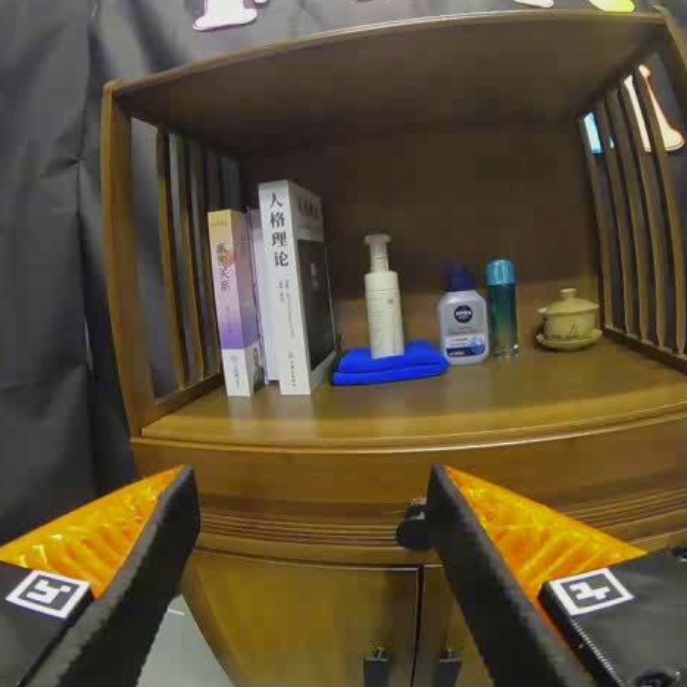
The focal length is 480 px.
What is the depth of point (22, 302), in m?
0.797
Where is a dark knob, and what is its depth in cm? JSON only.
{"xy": [411, 533], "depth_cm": 31.5}
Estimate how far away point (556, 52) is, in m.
0.401
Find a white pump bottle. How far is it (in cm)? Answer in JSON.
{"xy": [378, 283], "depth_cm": 61.2}
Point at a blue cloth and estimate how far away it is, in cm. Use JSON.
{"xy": [418, 364], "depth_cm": 55.1}
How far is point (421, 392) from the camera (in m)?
0.489
